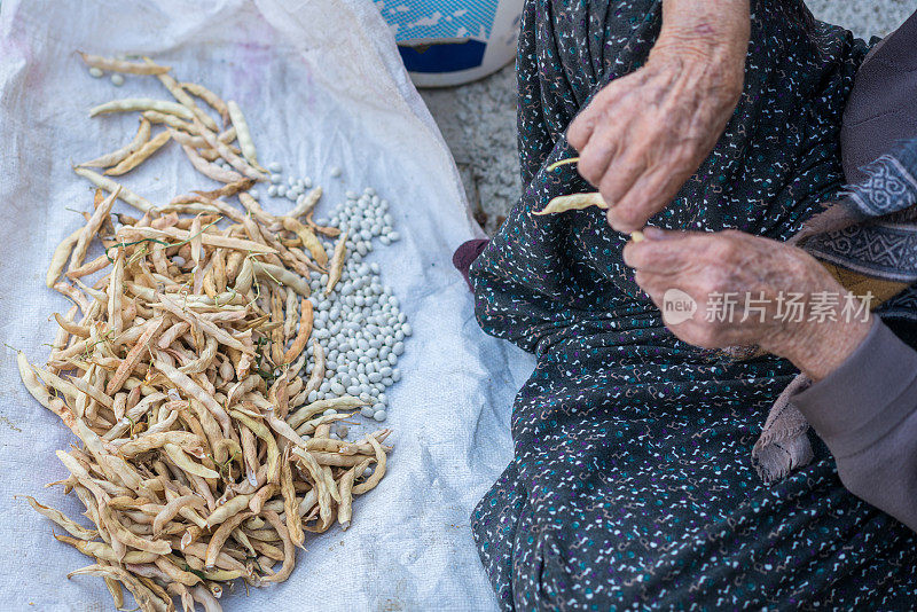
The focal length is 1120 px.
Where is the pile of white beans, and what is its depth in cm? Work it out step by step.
Position in the image: (355, 303)
Endpoints: (335, 170), (371, 417)
Size in pixels = √((371 − 335)² + (417 − 170)²) = 250 px
True size ≈ 20.0 cm
Distance from the camera = focal length × true size / size in pixels = 1120 × 20.0 / 250 = 89.6 cm
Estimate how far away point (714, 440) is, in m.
0.697
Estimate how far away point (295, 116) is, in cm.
100.3
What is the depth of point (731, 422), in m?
0.701
